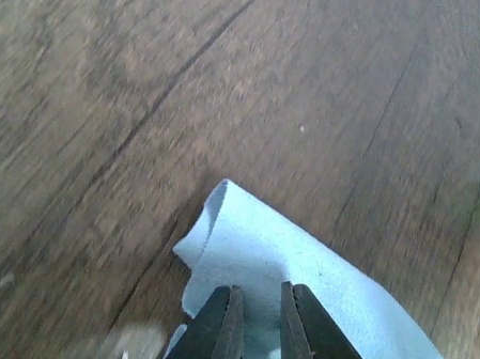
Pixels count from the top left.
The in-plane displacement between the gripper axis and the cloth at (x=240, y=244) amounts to 5 mm to the left and 12 mm up.
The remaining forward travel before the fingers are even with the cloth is 9 mm.
